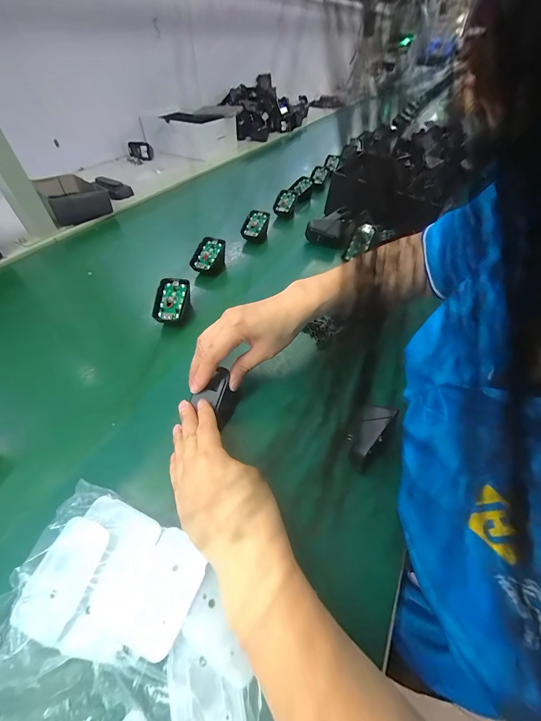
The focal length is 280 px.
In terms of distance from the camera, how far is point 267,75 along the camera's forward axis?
1348 mm

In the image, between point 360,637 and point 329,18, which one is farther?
point 329,18

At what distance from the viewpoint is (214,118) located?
85.0 cm

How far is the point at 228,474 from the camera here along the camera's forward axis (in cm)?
19.9

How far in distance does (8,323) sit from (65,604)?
1.791 feet

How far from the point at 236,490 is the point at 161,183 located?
35.02 inches

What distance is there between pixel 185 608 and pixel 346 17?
2433 mm

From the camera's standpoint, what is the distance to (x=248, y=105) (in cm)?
105.3

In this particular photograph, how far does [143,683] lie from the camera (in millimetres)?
179

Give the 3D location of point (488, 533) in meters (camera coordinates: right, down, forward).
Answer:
(0.108, 0.086, 0.137)

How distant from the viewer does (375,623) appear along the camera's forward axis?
0.672ft

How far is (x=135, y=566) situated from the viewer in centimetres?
21.1

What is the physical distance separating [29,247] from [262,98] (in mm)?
1133

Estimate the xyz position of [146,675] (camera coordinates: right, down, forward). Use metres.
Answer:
(-0.081, 0.206, 0.181)

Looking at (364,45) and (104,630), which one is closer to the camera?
(104,630)

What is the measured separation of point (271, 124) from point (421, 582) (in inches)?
57.04

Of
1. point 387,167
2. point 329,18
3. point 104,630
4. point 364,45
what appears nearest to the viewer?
point 104,630

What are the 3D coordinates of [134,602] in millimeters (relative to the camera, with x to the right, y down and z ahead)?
(-97, 174, 199)

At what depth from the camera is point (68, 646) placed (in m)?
0.188

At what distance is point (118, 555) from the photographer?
214 millimetres

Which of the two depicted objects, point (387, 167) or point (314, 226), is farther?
point (387, 167)

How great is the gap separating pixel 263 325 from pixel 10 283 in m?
0.526

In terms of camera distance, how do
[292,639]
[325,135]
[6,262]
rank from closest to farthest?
[292,639], [6,262], [325,135]
